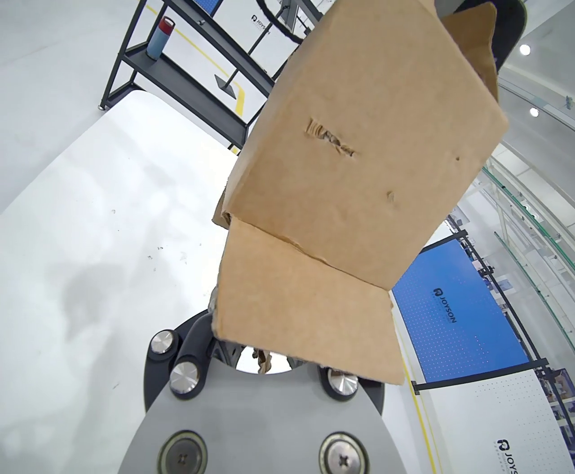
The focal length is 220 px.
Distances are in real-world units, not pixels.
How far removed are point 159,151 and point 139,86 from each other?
5.115 feet

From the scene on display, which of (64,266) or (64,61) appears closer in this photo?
(64,266)

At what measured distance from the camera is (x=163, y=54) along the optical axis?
1282 millimetres

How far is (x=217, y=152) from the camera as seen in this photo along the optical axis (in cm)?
52.0

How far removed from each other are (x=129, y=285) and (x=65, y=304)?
0.060 metres

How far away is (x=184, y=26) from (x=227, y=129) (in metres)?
2.372

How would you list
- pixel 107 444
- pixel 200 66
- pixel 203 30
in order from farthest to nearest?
pixel 200 66
pixel 203 30
pixel 107 444

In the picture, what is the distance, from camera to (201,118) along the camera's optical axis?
1244 mm

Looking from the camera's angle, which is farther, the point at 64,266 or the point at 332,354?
the point at 64,266

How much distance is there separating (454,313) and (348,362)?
2.852 meters

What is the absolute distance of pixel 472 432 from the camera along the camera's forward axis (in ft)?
5.578

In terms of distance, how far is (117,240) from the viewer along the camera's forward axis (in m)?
0.273

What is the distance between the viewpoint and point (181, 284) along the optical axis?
0.305m

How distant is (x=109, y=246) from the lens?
26.3 centimetres

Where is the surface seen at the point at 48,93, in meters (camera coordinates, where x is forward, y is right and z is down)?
(1.016, -1.136, -0.745)

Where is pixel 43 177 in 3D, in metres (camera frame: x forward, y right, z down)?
(0.247, -0.270, -0.073)

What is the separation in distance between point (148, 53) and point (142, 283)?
1.542m

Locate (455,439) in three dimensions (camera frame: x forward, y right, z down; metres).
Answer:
(1.777, 1.663, 1.814)

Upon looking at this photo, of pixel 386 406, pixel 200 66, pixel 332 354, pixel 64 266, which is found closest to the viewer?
pixel 332 354

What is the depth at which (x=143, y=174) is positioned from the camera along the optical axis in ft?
1.138

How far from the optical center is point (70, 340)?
0.658ft

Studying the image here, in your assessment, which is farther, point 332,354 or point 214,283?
point 214,283

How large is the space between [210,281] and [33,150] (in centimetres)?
114.0
